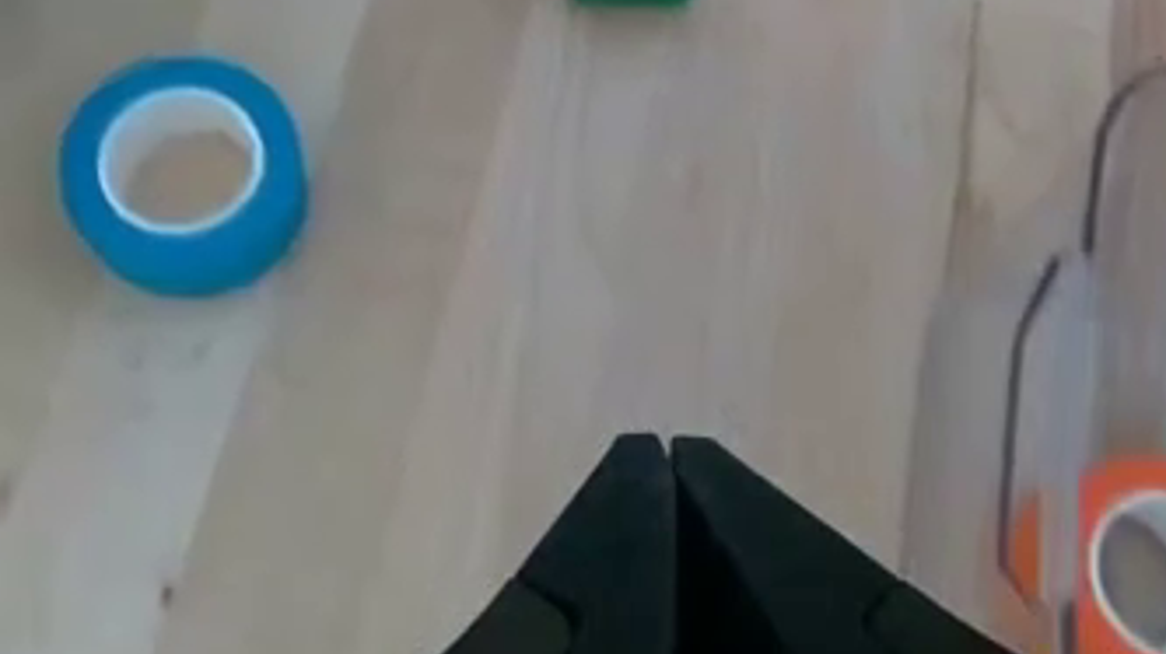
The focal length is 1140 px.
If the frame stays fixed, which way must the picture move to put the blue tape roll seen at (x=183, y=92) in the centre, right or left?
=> right
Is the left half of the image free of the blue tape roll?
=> no
